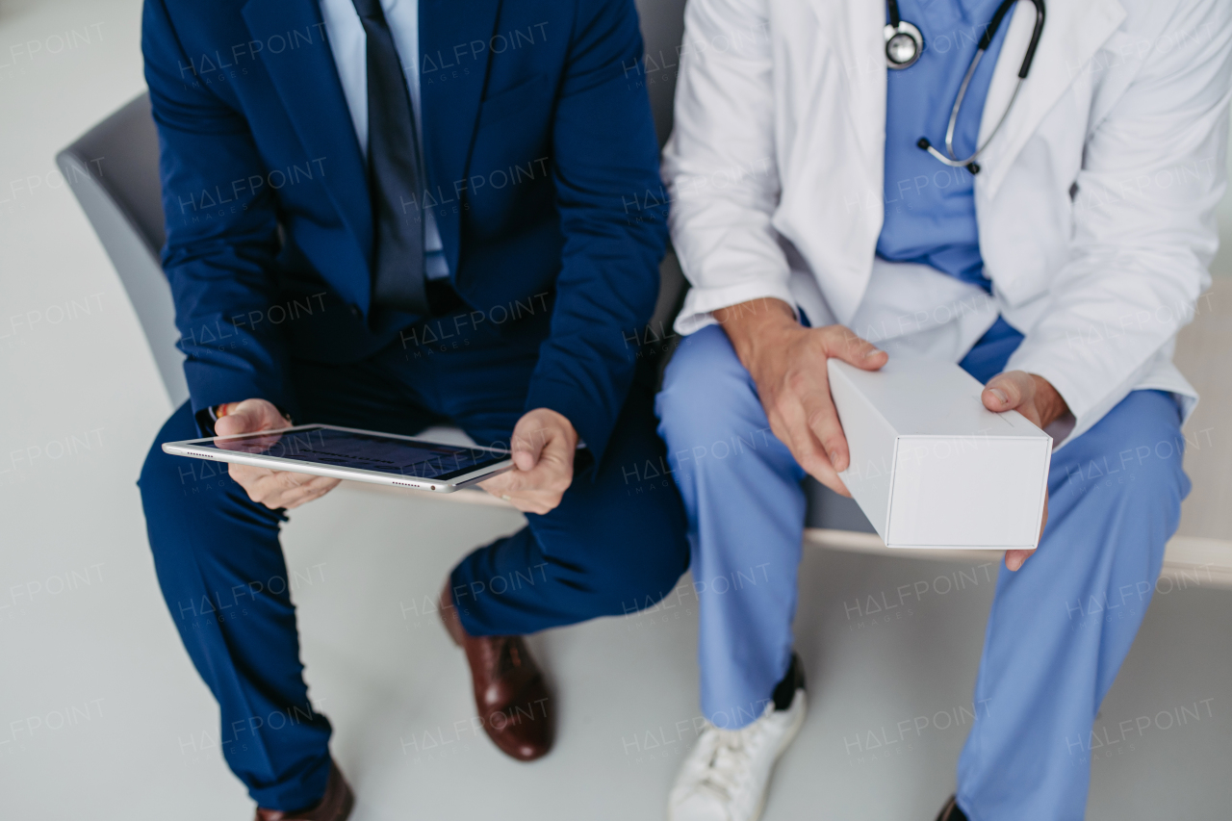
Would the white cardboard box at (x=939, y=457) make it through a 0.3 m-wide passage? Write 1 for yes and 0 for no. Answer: 1
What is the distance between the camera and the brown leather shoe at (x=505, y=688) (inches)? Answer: Estimated at 58.3 in.
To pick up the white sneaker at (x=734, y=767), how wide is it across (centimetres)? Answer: Best guess: 11.6 cm.
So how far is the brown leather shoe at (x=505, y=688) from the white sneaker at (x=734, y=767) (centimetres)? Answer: They're about 32.1 cm apart.
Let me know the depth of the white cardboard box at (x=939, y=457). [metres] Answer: Its depth is about 0.948 m.
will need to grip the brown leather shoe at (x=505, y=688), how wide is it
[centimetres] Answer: Just about 9.7 cm.
